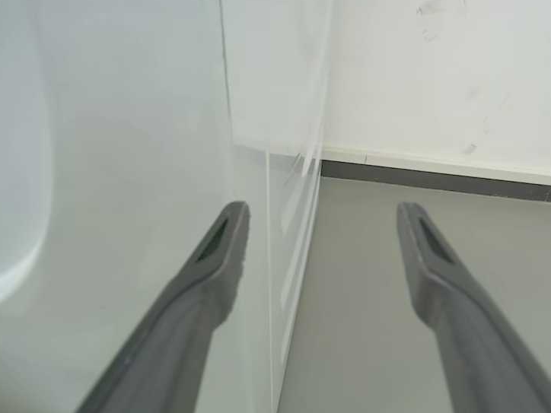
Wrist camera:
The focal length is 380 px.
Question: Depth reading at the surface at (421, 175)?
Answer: 0.794 meters

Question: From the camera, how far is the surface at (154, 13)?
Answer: 0.119 meters

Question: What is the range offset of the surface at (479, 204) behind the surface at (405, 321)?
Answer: 0.207 meters

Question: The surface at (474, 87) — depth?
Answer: 0.660 meters

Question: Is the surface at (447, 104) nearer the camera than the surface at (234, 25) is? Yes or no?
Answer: no

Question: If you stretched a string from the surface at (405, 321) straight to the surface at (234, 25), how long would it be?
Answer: 0.528 meters

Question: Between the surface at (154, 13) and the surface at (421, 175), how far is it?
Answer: 0.763 meters

